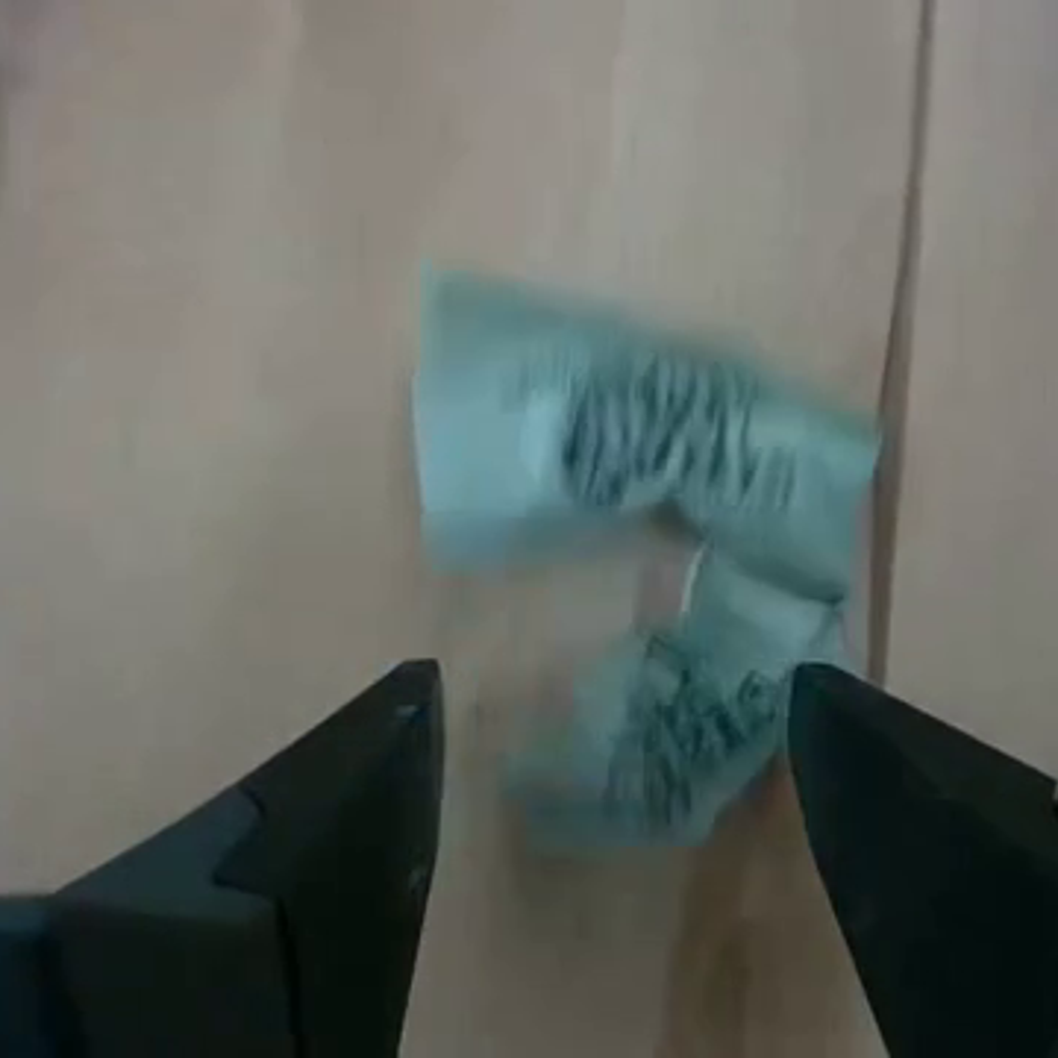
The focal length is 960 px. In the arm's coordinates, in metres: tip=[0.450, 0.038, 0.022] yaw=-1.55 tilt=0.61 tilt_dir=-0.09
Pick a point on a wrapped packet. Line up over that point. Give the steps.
Wrapped packet: pixel (650, 436)
Going straight down, the gripper lands at: (622, 703)
Gap right in the picture ≈ 0.004 m
Gap up in the picture ≈ 0.030 m
Picture right, in the arm's axes = (cos(yaw), sin(yaw)) = (cos(-1.55), sin(-1.55)) = (0.021, -1.000)
Picture up, in the arm's axes = (-sin(yaw), cos(yaw)) = (1.000, 0.021)
Move = gap right × picture right + gap up × picture up = 0.004 × (0.021, -1.000) + 0.030 × (1.000, 0.021) = (0.030, -0.003) m
Target = tip + move = (0.450, 0.038) + (0.030, -0.003) = (0.480, 0.035) m
Length of the move = √(0.030² + (-0.003)²) = 0.030 m
Lined up before moving (within 0.02 m)? 0.030 ≥ 0.02, so no
